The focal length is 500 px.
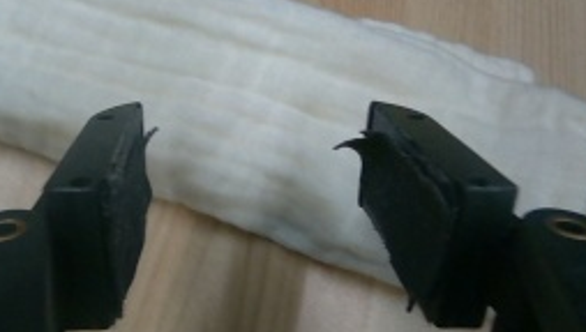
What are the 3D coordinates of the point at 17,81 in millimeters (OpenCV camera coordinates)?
(-74, -23, 124)

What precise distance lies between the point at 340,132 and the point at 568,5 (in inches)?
4.42

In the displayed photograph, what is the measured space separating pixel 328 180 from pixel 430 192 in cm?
4.2

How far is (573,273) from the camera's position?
6.9cm

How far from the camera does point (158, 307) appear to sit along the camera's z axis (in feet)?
0.39

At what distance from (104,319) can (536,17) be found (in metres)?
0.17

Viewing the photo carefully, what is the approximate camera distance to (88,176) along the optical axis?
72mm

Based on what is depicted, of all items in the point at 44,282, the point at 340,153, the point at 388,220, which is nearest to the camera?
the point at 44,282

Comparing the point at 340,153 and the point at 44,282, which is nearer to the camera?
the point at 44,282

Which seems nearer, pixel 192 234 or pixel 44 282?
pixel 44 282

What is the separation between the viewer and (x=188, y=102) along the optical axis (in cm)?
13.0

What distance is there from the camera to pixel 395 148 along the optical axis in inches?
3.62

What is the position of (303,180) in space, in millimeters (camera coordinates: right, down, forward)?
(2, 4, 124)

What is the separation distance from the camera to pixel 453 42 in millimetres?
162

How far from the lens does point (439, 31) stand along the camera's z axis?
0.17 meters

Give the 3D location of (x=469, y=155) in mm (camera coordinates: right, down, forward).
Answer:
(28, -2, 85)

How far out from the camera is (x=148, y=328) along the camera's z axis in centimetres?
11.6

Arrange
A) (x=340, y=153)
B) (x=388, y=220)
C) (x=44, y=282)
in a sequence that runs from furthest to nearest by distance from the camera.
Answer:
(x=340, y=153)
(x=388, y=220)
(x=44, y=282)

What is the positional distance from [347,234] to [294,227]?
13mm

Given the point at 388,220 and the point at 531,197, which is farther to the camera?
the point at 531,197

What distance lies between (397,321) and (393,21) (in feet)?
0.30

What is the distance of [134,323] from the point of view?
0.381 ft

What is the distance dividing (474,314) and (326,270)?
5.1cm
